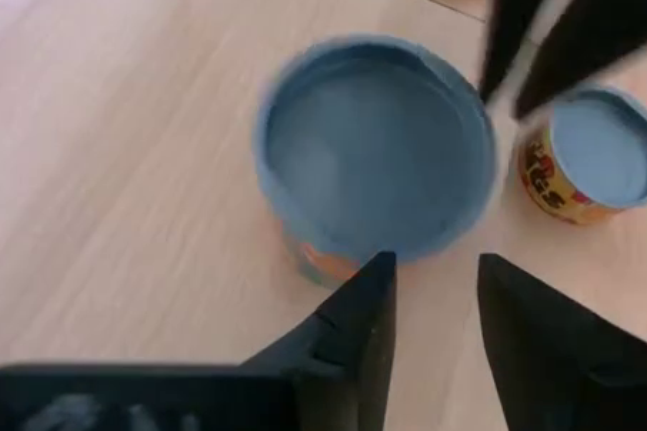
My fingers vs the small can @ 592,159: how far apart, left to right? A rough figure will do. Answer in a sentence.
I'd say 88 mm to the right.

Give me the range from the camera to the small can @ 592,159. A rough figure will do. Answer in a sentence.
That's 229 mm.

